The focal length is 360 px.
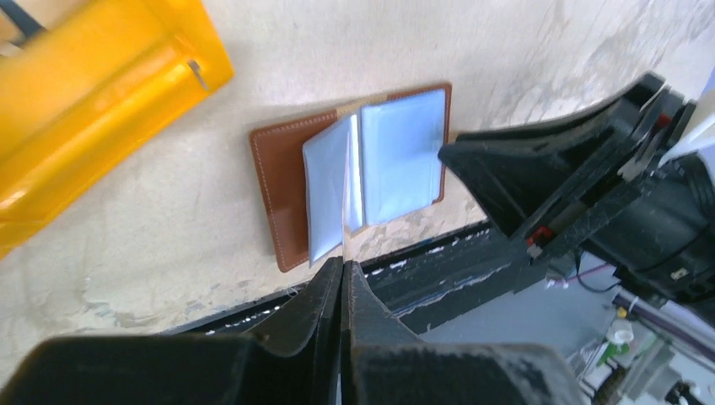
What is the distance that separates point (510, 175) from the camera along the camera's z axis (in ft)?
0.729

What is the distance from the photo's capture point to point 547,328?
60.1 cm

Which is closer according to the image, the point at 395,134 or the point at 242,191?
the point at 242,191

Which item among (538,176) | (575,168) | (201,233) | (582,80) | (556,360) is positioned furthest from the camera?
(582,80)

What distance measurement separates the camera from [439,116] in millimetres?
273

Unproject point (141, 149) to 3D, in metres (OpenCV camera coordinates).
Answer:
(-0.117, -0.030, 0.190)

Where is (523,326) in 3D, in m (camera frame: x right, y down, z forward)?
(0.242, 0.183, 0.545)

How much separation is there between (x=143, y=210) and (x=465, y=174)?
0.663 ft

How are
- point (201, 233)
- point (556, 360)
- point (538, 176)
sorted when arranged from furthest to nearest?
point (201, 233) → point (538, 176) → point (556, 360)

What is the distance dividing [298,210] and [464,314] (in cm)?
28.1

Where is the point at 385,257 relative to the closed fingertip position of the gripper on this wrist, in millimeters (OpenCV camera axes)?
(29, 23, 185)

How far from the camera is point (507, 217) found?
0.236 m

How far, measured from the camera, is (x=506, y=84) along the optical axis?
309 millimetres

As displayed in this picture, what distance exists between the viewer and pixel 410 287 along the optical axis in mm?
359

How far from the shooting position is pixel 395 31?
0.234 meters

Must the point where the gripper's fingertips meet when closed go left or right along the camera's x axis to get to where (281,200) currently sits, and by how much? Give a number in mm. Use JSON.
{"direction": "left", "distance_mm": 45}

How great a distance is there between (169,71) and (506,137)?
201 mm

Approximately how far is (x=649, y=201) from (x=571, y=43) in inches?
8.57

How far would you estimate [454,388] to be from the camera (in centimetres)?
3.0

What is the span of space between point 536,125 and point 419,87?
8.5 cm

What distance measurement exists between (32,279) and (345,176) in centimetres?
18.5

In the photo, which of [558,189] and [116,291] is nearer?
[558,189]

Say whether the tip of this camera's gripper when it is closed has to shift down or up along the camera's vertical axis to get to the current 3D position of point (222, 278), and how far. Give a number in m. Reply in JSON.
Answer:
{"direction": "down", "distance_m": 0.026}

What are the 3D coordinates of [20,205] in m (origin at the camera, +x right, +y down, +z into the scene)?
(-0.131, 0.000, 0.137)

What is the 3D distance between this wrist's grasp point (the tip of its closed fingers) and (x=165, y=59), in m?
0.113

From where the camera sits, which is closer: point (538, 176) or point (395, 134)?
point (538, 176)

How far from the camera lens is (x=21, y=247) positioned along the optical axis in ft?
0.598
